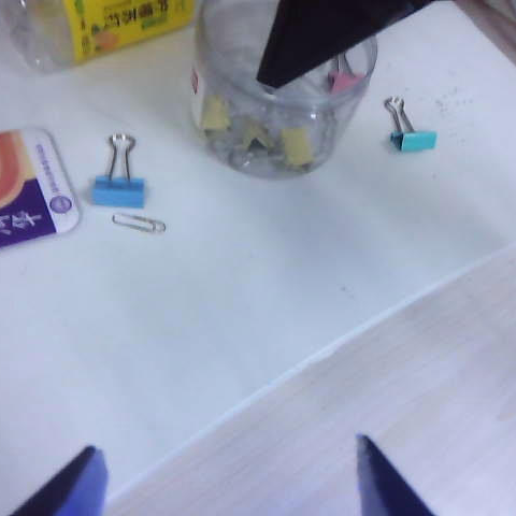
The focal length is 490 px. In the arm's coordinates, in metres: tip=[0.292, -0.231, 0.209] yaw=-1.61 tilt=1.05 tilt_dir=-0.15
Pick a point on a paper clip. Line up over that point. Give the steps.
Paper clip: at (139, 224)
Where the gripper would land: (190, 506)
Gap right in the picture ≈ -0.042 m
Gap up in the picture ≈ 0.134 m
Picture right, in the arm's axes = (cos(yaw), sin(yaw)) = (cos(-1.61), sin(-1.61)) = (-0.039, -0.999)
Picture up, in the arm's axes = (-sin(yaw), cos(yaw)) = (0.999, -0.039)
Move = gap right × picture right + gap up × picture up = -0.042 × (-0.039, -0.999) + 0.134 × (0.999, -0.039) = (0.136, 0.037) m
Goal = tip + move = (0.292, -0.231) + (0.136, 0.037) = (0.428, -0.194) m
Distance to move = √(0.136² + 0.037²) = 0.141 m
Lined up before moving (within 0.02 m)? 0.141 ≥ 0.02, so no
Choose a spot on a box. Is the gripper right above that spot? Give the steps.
Box: at (278, 102)
Where the gripper would land: (190, 506)
Gap right in the picture ≈ 0.022 m
Gap up in the picture ≈ 0.182 m
Picture right, in the arm's axes = (cos(yaw), sin(yaw)) = (cos(-1.61), sin(-1.61)) = (-0.039, -0.999)
Picture up, in the arm's axes = (-sin(yaw), cos(yaw)) = (0.999, -0.039)
Move = gap right × picture right + gap up × picture up = 0.022 × (-0.039, -0.999) + 0.182 × (0.999, -0.039) = (0.181, -0.029) m
Goal = tip + move = (0.292, -0.231) + (0.181, -0.029) = (0.473, -0.260) m
Distance to move = √(0.181² + (-0.029)²) = 0.183 m
Lined up (within 0.02 m)? 0.183 ≥ 0.02, so no
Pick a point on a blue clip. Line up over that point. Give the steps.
Blue clip: at (119, 189)
Where the gripper would land: (190, 506)
Gap right in the picture ≈ -0.055 m
Gap up in the picture ≈ 0.150 m
Picture right, in the arm's axes = (cos(yaw), sin(yaw)) = (cos(-1.61), sin(-1.61)) = (-0.039, -0.999)
Picture up, in the arm's axes = (-sin(yaw), cos(yaw)) = (0.999, -0.039)
Move = gap right × picture right + gap up × picture up = -0.055 × (-0.039, -0.999) + 0.150 × (0.999, -0.039) = (0.152, 0.049) m
Goal = tip + move = (0.292, -0.231) + (0.152, 0.049) = (0.444, -0.182) m
Distance to move = √(0.152² + 0.049²) = 0.160 m
Lined up before moving (within 0.02 m)? 0.160 ≥ 0.02, so no
